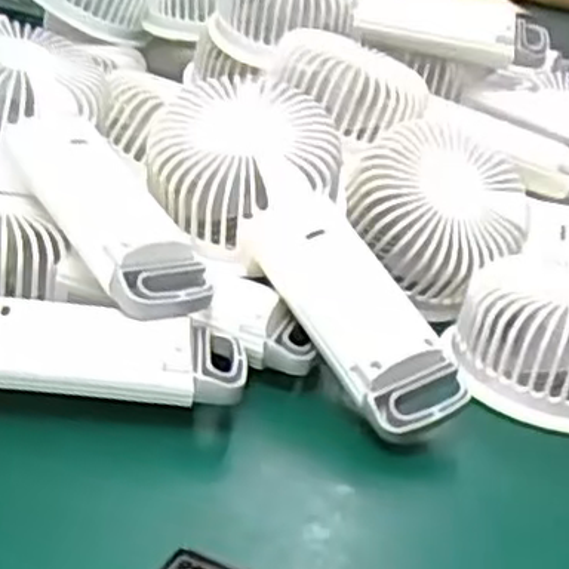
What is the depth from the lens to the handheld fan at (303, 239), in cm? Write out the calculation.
Edge pixels: (176, 93), (468, 400)
Actual span across the view ≈ 16.6 cm
Apparent span = sqrt((468 - 176)^2 + (400 - 93)^2) = 424 px
Focal length ≈ 950 px
Distance = focal length * actual span / apparent span = 950 * 16.6 / 424 = 37.2 cm
